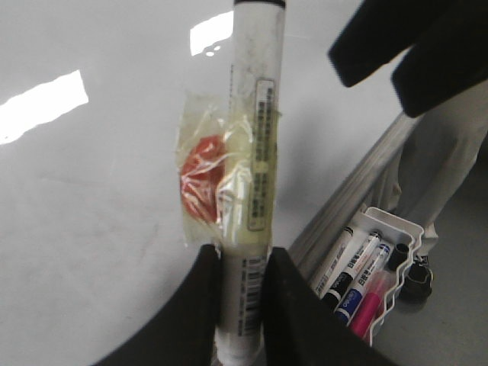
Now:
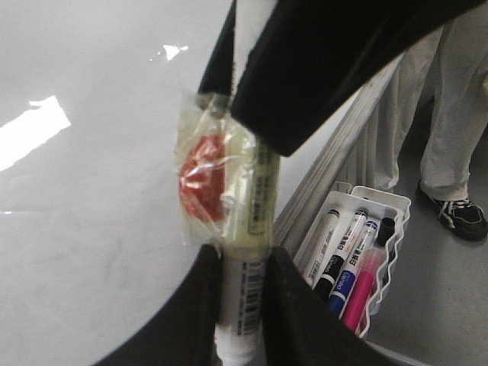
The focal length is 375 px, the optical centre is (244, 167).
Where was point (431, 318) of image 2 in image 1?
[420, 348]
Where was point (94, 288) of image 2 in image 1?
[127, 269]
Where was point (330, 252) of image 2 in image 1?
[340, 268]
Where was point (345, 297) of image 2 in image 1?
[350, 315]
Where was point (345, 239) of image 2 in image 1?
[356, 257]
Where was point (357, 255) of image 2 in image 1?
[367, 276]
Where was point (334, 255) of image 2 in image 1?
[343, 272]
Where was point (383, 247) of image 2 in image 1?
[393, 272]
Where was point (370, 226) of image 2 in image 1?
[383, 249]
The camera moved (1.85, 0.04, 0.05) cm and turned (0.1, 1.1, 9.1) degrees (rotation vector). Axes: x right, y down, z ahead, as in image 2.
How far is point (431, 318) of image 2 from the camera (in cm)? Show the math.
Match in image 1: (420, 348)
Lens distortion: small
Corrected for the turn = (420, 348) rotated by (-0.1, -1.1, -9.1) degrees = (438, 318)
Disparity in x = 438 - 431 = 7 px, too small to triangulate
Depth by eye ≈ 102.7 cm
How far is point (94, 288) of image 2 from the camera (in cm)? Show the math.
Match in image 1: (127, 269)
Lens distortion: small
Corrected for the turn = (127, 269) rotated by (-0.1, -1.1, -9.1) degrees = (137, 288)
Disparity in x = 137 - 94 = 43 px
Pixels from centre = 137 - 244 = -107 px
Depth = (focal length · move right - pixels from centre · move ahead) / disparity = (375 · 1.85 - (-107) · 0.05) / 43 = (693.75 - (-5.35)) / 43 = 699.1 / 43 = 16.3 cm
